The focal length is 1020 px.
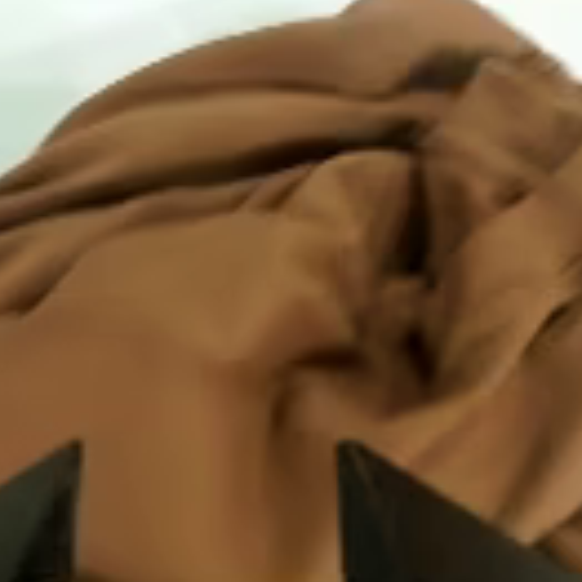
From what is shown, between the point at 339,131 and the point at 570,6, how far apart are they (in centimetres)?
12.1

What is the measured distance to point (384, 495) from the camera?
0.552ft

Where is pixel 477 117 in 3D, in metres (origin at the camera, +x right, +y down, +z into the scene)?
(0.061, -0.057, 0.339)

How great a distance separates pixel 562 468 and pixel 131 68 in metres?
0.196

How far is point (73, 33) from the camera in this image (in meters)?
0.355

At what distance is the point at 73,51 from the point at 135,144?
52 mm

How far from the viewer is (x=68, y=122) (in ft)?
1.119

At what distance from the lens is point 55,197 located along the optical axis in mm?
321

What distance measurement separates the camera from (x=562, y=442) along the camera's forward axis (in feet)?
1.034

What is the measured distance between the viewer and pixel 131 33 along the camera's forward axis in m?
0.359

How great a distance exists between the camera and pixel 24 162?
329 millimetres

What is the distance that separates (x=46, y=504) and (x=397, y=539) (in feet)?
0.181

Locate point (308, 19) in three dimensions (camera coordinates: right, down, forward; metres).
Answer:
(0.006, -0.100, 0.376)

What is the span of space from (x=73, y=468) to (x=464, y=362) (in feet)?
0.532

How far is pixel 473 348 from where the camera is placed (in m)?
0.313

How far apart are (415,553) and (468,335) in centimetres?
16.8

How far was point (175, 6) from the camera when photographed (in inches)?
14.39

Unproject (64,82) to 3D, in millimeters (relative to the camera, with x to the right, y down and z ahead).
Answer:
(-79, -73, 350)
